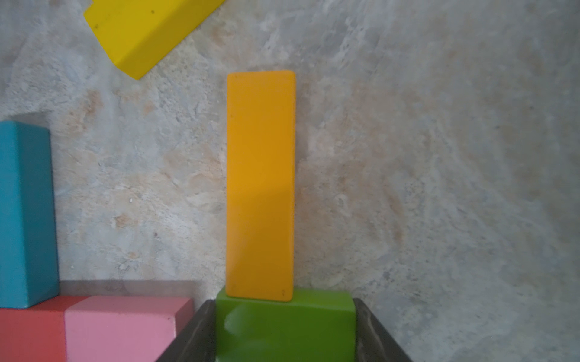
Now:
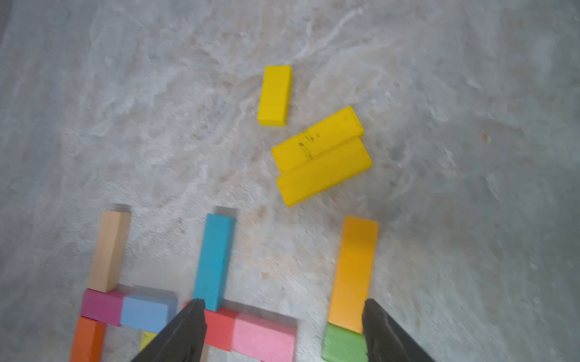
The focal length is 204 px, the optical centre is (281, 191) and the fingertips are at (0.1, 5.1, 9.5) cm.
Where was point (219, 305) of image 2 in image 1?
[42, 294]
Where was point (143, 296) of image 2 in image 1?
out of view
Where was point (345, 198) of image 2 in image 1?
[238, 33]
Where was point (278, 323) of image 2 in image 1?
[157, 298]
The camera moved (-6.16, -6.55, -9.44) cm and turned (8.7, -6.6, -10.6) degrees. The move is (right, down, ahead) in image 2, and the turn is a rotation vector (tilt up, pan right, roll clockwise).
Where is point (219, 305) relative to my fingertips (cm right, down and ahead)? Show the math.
Same point in image 1: (42, 294)
Lens distortion: small
Without the rotation = (42, 294) rotated by (-8.7, 6.6, 10.6) degrees = (62, 277)
Shift in x = 62 - 219 = -157 px
Pixels from centre = 62 - 281 = -219 px
Depth = (focal length * move right - pixels from centre * move ahead) / shift = (204 * (-6.16) - (-219) * (-9.44)) / (-157) = (-1256.64 - 2067.36) / (-157) = -3324 / (-157) = 21.2 cm
Right of the camera: about -6.4 cm
Down from the camera: about 11.1 cm
Offset = (right, down, depth) - fingertips = (-6.4, 11.1, 21.2) - (0.1, 5.1, 9.5) = (-6.5, 6.0, 11.7) cm
Is that point where the fingertips would close? no
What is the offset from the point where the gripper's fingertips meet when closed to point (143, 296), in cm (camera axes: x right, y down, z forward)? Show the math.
Same point in image 1: out of view, so can't triangulate
Estimated depth: about 23.6 cm
Right of the camera: about -16.0 cm
Down from the camera: about 11.4 cm
Offset = (right, down, depth) - fingertips = (-16.0, 11.4, 23.6) - (0.1, 5.1, 9.5) = (-16.1, 6.3, 14.1) cm
Is that point where the fingertips would close? no
